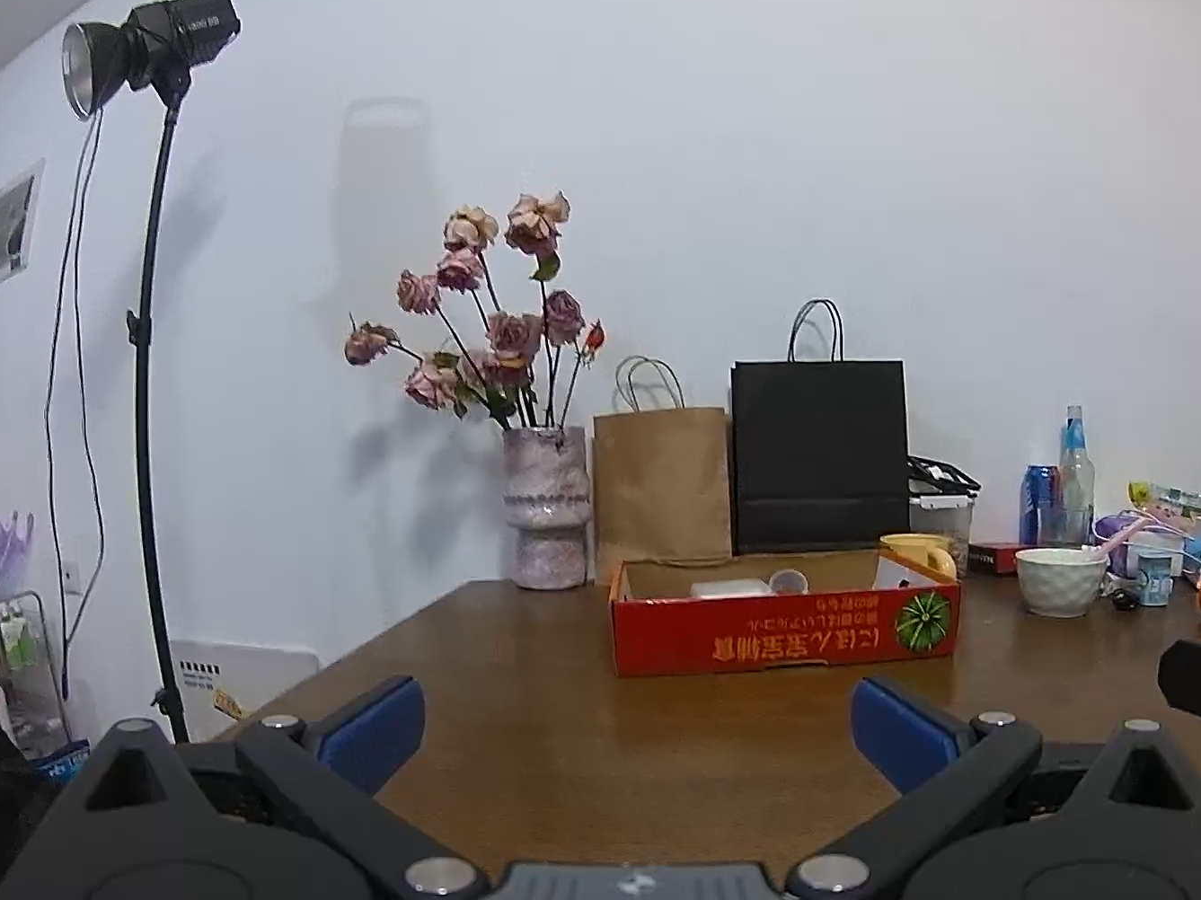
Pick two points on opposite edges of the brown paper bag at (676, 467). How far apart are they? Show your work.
Actual size ≈ 20.7 cm
Opposite edges: (593, 470), (727, 466)
Apparent size = √((727 − 593)² + (470 − 466)²) = 134 px
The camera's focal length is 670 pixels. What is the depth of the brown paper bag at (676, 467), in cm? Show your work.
Depth = focal length × actual size / apparent size = 670 × 20.7 / 134 = 103.5 cm
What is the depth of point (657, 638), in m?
0.580
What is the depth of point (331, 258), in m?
1.084
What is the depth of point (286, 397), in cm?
111.8
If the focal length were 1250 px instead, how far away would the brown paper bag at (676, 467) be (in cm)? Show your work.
Depth = focal length × actual size / apparent size = 1250 × 20.7 / 134 = 193.1 cm
